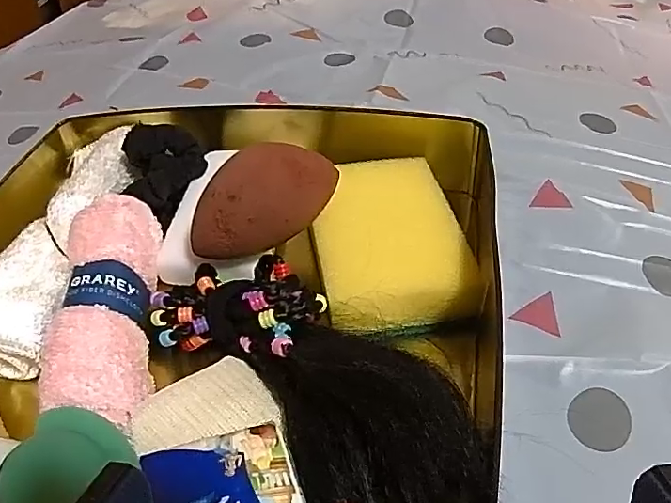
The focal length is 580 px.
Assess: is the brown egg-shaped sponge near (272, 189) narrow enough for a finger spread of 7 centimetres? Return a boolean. True
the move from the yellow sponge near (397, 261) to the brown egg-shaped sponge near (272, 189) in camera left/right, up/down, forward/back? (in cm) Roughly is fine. Left 5 centimetres; up 3 centimetres; back 1 centimetre.
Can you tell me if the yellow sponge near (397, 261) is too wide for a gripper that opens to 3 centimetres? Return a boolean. True
